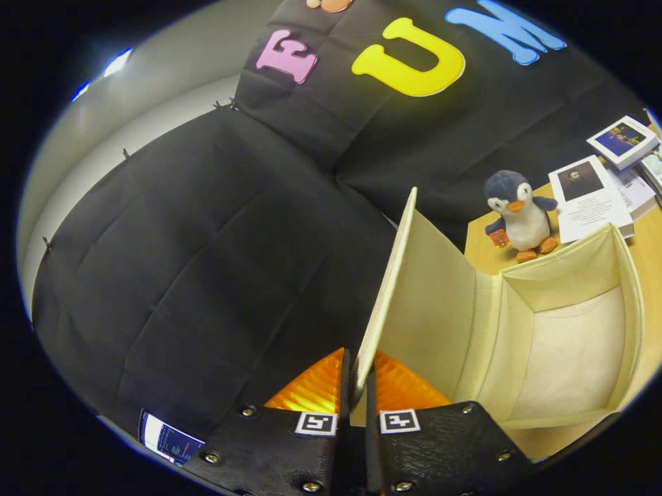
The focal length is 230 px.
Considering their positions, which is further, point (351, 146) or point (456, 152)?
point (351, 146)

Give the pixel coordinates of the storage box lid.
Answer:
(425, 306)

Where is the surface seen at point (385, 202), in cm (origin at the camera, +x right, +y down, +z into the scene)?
(24.0, -23.3, 100.1)

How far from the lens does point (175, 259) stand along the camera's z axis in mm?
627

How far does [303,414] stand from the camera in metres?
0.064

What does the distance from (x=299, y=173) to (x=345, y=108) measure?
35.4cm

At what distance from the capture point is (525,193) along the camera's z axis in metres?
0.324

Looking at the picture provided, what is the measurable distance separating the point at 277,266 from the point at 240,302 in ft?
0.607

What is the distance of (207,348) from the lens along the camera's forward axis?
0.575 meters

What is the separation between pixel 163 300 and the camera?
0.563 meters

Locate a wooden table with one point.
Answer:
[660, 256]

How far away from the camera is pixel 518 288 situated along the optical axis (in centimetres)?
27.5

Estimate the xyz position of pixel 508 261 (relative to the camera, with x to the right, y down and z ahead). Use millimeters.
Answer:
(458, 34, 478)

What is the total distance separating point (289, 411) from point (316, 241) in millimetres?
803

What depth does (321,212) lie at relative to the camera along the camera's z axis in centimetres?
90.5

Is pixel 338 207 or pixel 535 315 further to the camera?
pixel 338 207

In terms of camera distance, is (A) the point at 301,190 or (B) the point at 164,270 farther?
(A) the point at 301,190

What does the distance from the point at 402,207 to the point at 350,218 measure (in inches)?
9.54

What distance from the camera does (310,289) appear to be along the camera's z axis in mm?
797
